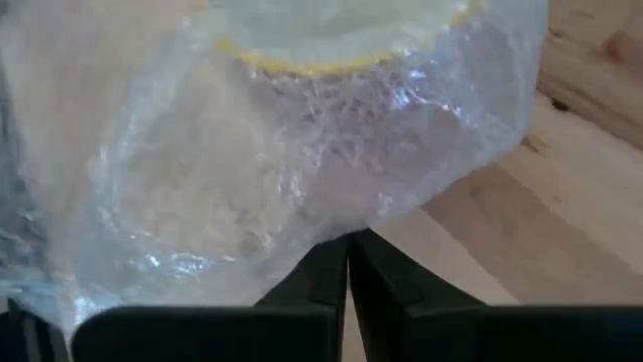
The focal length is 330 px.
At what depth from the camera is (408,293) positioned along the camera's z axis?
0.061 meters

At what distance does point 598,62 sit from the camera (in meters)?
0.177

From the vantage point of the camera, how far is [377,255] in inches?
3.09

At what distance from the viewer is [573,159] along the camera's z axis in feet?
0.508

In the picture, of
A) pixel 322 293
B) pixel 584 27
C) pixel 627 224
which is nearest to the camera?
pixel 322 293

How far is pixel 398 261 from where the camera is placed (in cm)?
7.5

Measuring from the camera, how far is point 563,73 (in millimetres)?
178

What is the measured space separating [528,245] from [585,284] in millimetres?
24

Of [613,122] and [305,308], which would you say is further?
[613,122]

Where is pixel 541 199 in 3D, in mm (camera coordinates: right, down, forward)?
(101, 9, 149)

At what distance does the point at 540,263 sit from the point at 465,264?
30mm

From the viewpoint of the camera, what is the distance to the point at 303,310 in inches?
1.33

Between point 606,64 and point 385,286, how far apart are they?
0.646ft

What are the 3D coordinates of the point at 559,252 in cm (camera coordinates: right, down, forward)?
(10.1, 3.0, 13.7)

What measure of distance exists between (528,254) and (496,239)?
1.3 centimetres

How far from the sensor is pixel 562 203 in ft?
0.480

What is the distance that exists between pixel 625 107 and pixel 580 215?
0.218 feet

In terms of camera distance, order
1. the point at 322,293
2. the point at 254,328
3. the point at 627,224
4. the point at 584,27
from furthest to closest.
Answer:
the point at 584,27, the point at 627,224, the point at 322,293, the point at 254,328

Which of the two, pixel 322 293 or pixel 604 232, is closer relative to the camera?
pixel 322 293

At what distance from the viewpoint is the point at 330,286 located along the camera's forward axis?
6.3cm

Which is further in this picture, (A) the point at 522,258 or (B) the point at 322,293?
(A) the point at 522,258

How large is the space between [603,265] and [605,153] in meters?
0.055

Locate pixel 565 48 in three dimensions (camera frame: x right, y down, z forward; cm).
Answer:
(13.9, -7.6, 18.5)
